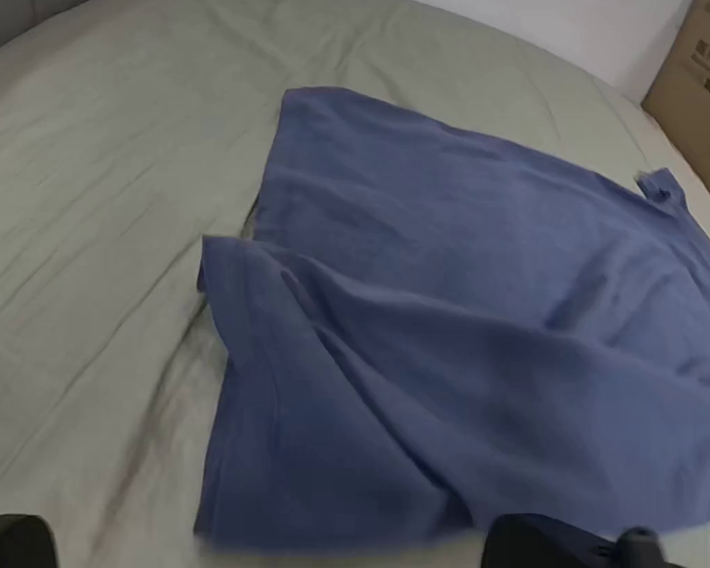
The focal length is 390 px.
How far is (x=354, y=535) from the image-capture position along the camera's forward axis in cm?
13.1

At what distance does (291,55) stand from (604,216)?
0.366 meters

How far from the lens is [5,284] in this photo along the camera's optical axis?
0.157 metres

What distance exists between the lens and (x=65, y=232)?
18.7 centimetres

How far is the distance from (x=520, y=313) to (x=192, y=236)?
0.199 meters

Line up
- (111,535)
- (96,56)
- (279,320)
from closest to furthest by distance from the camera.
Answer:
(111,535) → (279,320) → (96,56)

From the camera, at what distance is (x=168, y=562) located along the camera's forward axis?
10.6 cm

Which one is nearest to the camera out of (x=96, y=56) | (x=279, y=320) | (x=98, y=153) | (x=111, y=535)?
(x=111, y=535)

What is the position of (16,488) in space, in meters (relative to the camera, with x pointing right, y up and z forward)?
(-0.133, -0.081, 0.101)

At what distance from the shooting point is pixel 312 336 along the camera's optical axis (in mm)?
173

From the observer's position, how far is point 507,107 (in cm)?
44.7

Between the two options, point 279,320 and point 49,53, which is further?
point 49,53

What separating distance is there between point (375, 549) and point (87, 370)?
0.147 metres

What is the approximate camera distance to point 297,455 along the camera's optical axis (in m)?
0.144

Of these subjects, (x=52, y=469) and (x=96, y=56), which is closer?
(x=52, y=469)

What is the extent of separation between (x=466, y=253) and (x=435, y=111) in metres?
0.199

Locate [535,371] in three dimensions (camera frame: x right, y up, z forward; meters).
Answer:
(0.100, -0.044, 0.199)

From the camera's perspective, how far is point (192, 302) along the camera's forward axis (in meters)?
0.178

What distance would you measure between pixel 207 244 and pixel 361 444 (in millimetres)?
124

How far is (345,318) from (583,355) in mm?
145

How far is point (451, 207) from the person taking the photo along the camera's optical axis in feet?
0.909

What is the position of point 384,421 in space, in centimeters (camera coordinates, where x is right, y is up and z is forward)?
(1.4, -5.9, 16.4)

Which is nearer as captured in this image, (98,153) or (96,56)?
(98,153)
